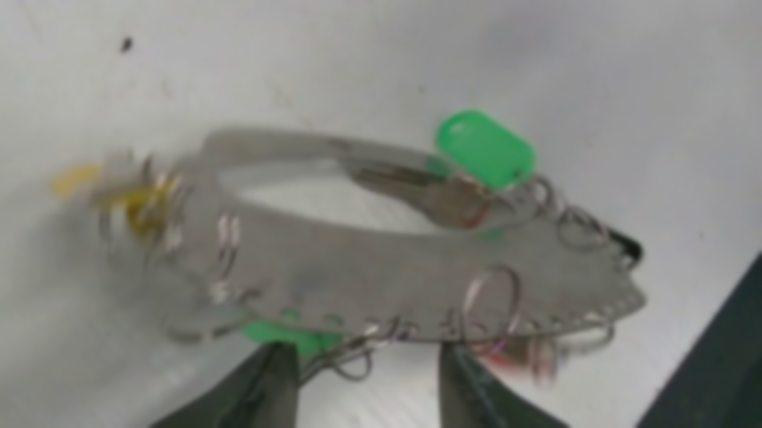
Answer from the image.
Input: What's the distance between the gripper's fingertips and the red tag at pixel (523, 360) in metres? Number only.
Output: 0.126
